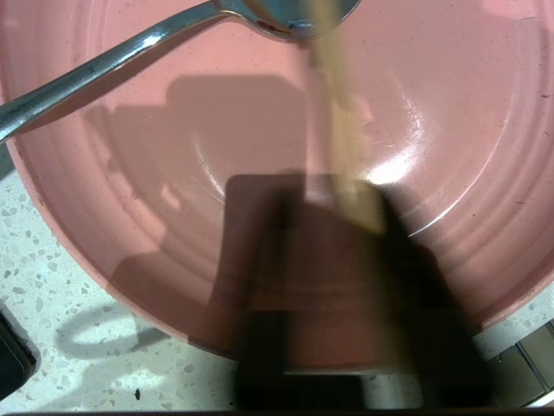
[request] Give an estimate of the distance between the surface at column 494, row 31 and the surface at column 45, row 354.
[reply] ~20.2 centimeters
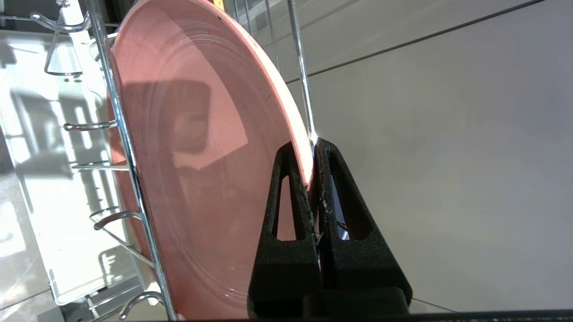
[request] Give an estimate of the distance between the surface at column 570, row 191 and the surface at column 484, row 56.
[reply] ~13.4 centimeters
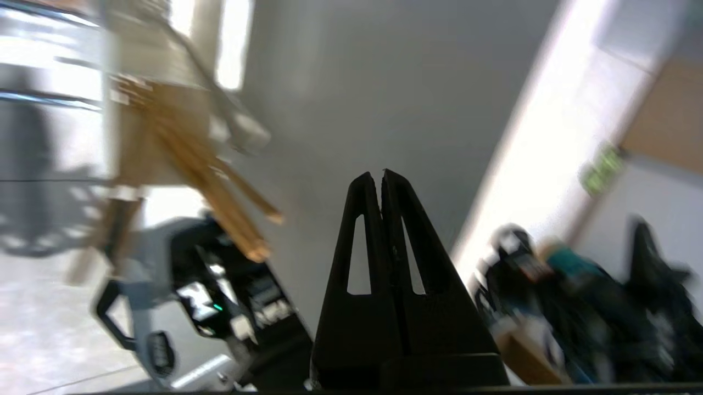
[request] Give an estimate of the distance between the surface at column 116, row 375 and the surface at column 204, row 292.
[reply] ~54.0 centimeters
